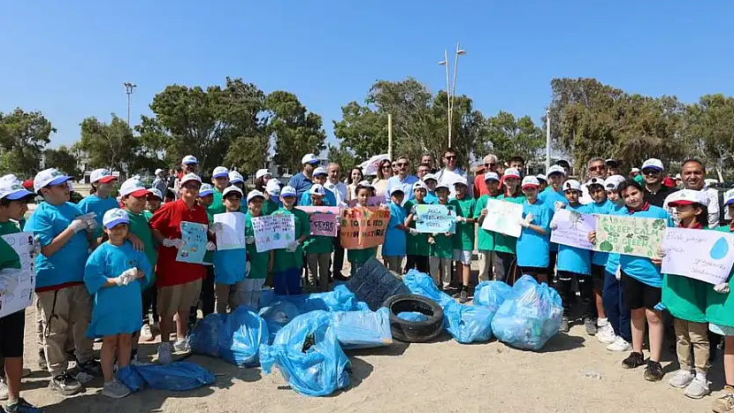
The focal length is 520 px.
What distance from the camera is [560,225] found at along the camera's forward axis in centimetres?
597

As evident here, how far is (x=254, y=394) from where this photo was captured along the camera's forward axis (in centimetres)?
450

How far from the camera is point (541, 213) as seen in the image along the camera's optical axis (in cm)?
629

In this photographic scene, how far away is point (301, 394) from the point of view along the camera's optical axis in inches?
178

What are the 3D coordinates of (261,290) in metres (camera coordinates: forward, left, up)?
(6.06, 1.23, -0.97)

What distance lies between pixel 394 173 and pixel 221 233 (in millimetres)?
4333

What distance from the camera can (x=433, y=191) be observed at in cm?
759

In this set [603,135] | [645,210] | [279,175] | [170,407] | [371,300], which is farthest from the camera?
[279,175]

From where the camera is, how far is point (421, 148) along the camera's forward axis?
32.5 meters

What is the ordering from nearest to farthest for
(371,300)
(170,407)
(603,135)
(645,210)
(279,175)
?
(170,407) < (645,210) < (371,300) < (603,135) < (279,175)

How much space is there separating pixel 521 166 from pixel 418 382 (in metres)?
4.66

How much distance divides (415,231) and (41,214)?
450 centimetres

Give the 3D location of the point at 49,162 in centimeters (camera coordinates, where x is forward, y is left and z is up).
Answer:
(3924, 2439, 341)

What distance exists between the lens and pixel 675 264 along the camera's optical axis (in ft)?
13.9

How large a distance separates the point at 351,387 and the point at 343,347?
2.22 ft

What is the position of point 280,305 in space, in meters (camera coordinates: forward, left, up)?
(5.86, 0.97, -1.11)

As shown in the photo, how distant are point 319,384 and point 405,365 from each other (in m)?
1.00

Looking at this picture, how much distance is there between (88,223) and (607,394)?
4664 mm

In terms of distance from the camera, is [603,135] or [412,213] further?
[603,135]

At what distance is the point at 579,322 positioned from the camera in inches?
257

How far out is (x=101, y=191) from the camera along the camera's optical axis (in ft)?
16.6

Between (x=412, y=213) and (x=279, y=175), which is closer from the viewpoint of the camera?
(x=412, y=213)

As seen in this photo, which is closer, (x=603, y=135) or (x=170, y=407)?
(x=170, y=407)
